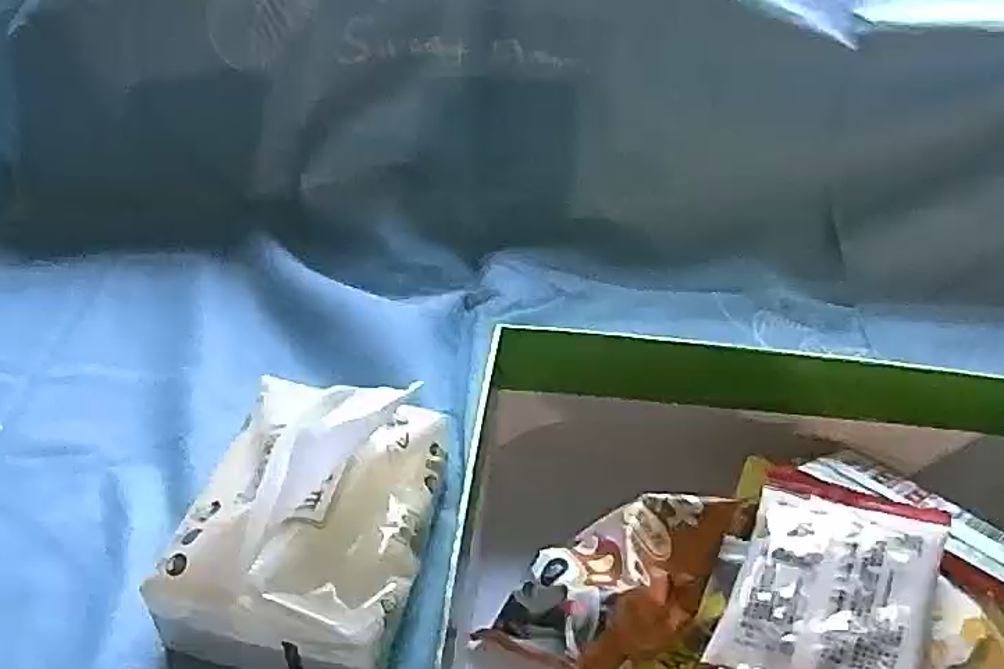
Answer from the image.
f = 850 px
Suppose the light blue cloth at [202, 153] gets flicked horizontally so it crosses the whole picture before leaving. Does it go left or right?
Answer: right
As a diptych made by cutting this image in two, which panel shows the part of the light blue cloth at [202, 153], left or right?
Answer: left
